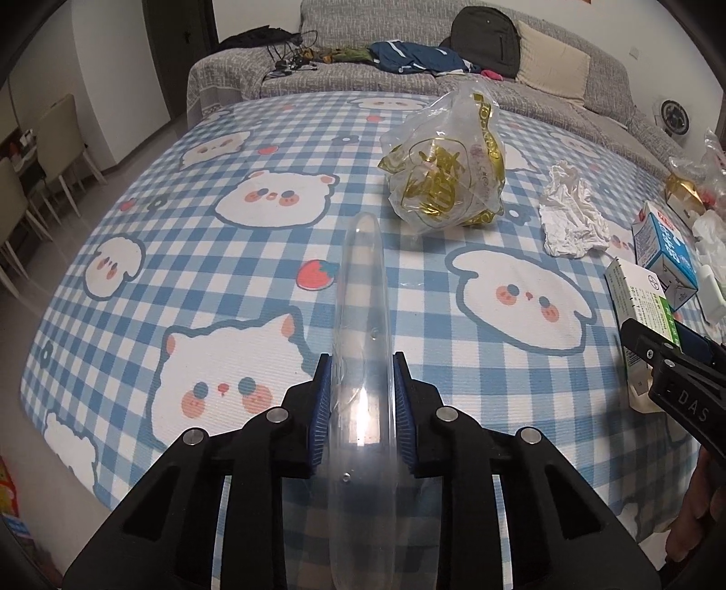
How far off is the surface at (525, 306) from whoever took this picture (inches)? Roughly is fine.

The camera is 6 in from the surface at (525, 306).

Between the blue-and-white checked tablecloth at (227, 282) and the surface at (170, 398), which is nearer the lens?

The surface at (170, 398) is in front.

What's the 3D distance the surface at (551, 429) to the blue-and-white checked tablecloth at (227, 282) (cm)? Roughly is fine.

They're about 21 cm apart.

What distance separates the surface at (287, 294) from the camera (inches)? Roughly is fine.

I'd estimate 6 in.

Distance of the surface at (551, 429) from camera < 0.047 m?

no

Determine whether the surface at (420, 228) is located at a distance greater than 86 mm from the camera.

yes

